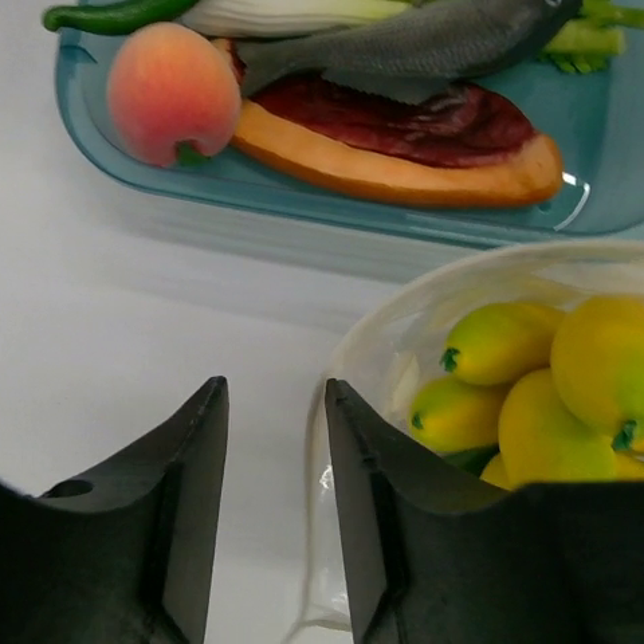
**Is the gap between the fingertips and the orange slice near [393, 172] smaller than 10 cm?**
no

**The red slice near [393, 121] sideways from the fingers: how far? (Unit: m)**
right by 0.067 m

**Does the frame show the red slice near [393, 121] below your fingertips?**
no

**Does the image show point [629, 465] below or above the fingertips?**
below

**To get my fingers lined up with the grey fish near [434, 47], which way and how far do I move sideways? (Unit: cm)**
right by 8.7 cm

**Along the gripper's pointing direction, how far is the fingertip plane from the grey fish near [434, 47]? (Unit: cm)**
24.3 cm

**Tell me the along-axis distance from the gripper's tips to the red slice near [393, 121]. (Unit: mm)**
229 mm

